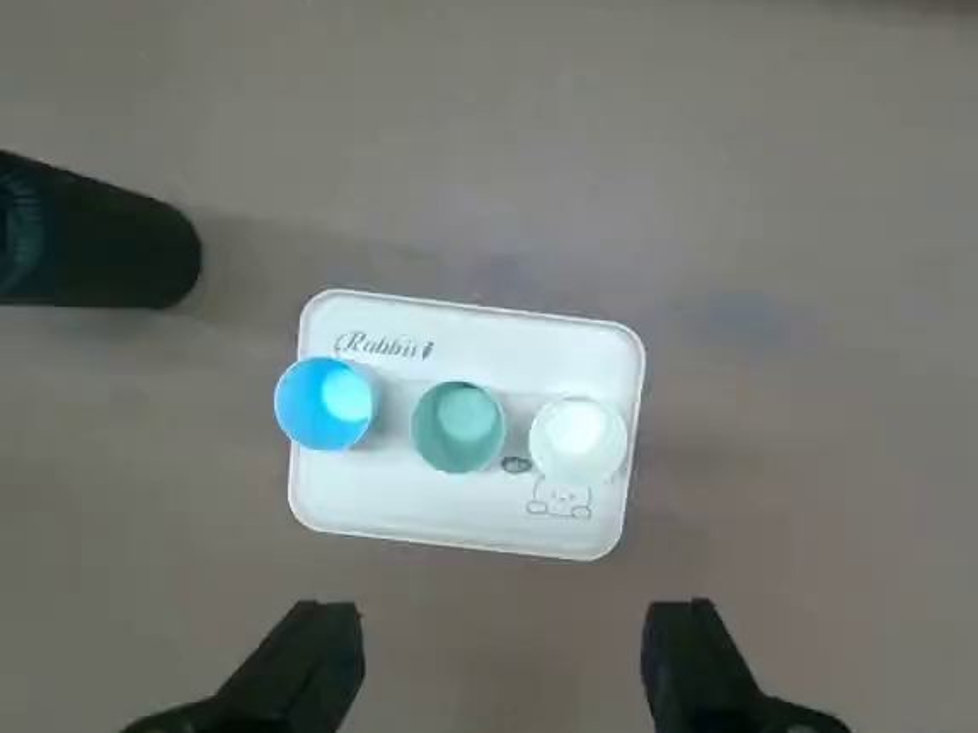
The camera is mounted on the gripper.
**In the real world, how wide is the white tray at (396, 510) (meters)? Just the number.**
0.310

**Quick one: is the blue cup at (326, 404) under 0.044 m wide? Answer yes or no.**
No

**Say which is nearer to the lens: the blue cup at (326, 404) or the black vase at (94, 253).**
black vase

**Say the depth of the white tray at (396, 510). Use meters. Just the number.**
0.611

